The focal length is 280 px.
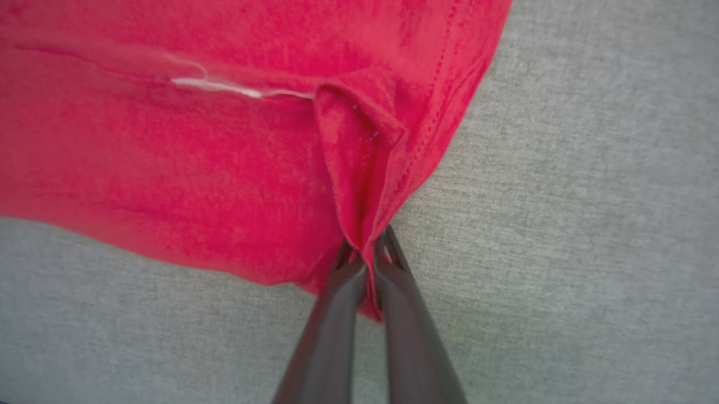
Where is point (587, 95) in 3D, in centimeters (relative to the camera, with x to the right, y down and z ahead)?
(7.5, -3.5, 8.8)

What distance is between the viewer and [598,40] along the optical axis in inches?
3.40

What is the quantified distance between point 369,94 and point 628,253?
4.18 inches

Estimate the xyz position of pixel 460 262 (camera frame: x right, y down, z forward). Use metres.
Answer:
(0.036, 0.022, 0.098)

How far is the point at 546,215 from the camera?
94mm

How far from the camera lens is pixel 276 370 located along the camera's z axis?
0.110m

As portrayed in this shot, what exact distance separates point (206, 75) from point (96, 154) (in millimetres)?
49

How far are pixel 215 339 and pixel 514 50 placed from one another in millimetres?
150

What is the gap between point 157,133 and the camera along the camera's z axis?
0.091 metres

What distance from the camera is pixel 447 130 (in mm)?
87

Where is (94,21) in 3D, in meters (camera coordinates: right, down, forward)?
(-0.088, -0.060, 0.087)

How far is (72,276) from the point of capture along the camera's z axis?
0.350 ft

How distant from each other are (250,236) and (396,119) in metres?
0.063

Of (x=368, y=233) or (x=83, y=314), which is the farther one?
(x=83, y=314)

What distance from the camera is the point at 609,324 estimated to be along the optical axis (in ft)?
0.324

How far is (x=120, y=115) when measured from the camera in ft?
0.298

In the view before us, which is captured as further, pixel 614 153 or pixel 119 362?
pixel 119 362

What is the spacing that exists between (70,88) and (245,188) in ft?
0.228

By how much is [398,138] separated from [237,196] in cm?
5.7

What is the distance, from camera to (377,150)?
8.7cm
